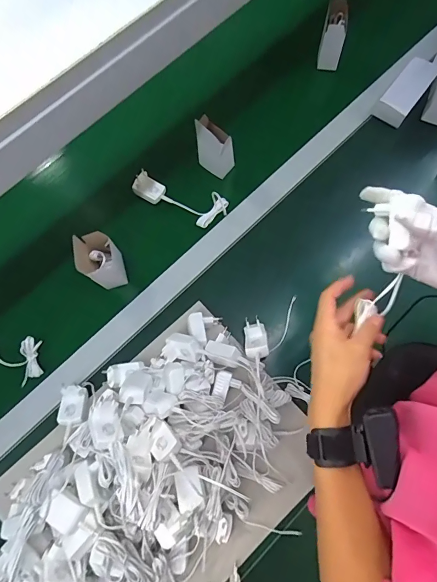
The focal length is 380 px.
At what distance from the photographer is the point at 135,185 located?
0.76 m

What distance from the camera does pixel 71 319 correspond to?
707mm

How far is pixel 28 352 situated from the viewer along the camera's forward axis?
690 millimetres

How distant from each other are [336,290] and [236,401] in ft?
0.94

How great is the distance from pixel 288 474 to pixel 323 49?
2.813ft

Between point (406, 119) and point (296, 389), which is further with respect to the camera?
point (406, 119)

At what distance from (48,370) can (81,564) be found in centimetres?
31.0

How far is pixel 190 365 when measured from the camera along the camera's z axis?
652 mm

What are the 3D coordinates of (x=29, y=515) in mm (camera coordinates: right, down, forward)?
(-256, 305, 537)

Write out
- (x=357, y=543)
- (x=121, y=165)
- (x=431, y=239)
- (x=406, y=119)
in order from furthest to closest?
1. (x=121, y=165)
2. (x=406, y=119)
3. (x=431, y=239)
4. (x=357, y=543)

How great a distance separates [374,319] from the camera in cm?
43.2

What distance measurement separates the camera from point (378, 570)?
0.33 metres

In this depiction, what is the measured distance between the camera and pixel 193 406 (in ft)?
2.03

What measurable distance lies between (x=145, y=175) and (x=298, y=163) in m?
0.32

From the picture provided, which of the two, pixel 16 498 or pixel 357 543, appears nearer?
pixel 357 543

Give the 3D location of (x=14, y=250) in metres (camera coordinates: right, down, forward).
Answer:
(-0.493, -0.098, 0.930)

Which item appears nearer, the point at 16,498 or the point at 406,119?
the point at 16,498

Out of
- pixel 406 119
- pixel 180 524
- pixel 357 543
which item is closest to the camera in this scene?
pixel 357 543

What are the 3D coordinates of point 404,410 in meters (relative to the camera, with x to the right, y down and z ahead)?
(0.221, 0.142, 0.456)

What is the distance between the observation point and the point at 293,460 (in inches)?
25.30

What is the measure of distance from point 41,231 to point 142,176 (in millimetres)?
350

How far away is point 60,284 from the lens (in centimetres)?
69.2

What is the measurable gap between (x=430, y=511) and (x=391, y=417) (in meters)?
0.09
